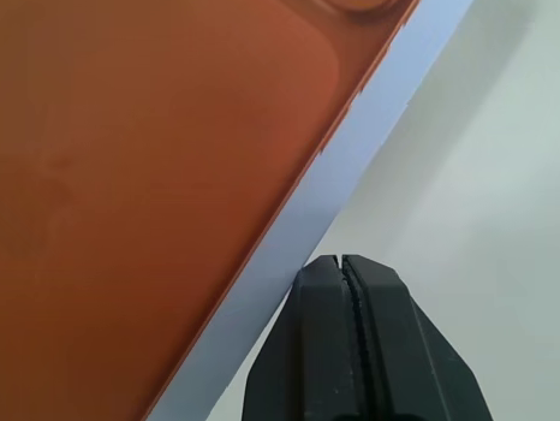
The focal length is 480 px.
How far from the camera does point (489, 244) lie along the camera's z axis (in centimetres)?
14.4

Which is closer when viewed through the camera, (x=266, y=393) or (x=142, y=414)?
(x=266, y=393)

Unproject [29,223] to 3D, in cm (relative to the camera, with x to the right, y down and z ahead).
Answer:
(-4.9, 0.3, 9.5)

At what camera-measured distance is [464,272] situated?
0.142 m

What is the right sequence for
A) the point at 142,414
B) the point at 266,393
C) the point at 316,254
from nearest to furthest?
the point at 266,393
the point at 142,414
the point at 316,254

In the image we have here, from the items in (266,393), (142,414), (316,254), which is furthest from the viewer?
(316,254)

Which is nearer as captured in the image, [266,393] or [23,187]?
[266,393]

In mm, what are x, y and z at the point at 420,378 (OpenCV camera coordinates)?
(19, 22, 61)

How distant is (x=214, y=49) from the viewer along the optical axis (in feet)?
0.332

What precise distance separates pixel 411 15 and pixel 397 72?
11mm

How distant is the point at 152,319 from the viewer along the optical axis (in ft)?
0.311

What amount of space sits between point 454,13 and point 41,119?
84 mm

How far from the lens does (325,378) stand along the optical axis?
0.061 metres

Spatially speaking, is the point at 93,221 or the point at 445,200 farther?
the point at 445,200

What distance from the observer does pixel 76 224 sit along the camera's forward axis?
0.315 feet

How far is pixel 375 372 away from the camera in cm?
6.3

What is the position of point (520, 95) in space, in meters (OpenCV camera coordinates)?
(0.077, -0.037, 0.151)

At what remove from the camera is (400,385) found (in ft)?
0.197

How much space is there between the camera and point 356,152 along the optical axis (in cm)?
9.2

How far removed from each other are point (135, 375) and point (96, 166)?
42 millimetres

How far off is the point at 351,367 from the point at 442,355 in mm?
14

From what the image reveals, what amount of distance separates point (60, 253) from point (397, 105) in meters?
0.073
